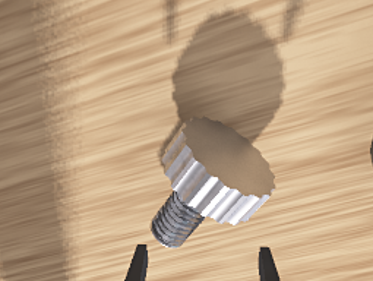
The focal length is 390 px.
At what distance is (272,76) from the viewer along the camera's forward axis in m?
0.173

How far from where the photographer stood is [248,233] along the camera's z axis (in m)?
0.227

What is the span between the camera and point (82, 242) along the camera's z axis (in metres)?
0.236

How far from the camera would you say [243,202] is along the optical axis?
15.5 cm

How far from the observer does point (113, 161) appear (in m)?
0.203

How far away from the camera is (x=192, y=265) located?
245 millimetres

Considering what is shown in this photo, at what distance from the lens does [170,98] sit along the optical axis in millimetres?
181

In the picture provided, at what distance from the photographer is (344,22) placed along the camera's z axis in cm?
15.9

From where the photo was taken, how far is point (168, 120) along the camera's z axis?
188 millimetres

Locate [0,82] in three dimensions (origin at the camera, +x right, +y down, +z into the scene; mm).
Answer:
(-84, -26, 180)
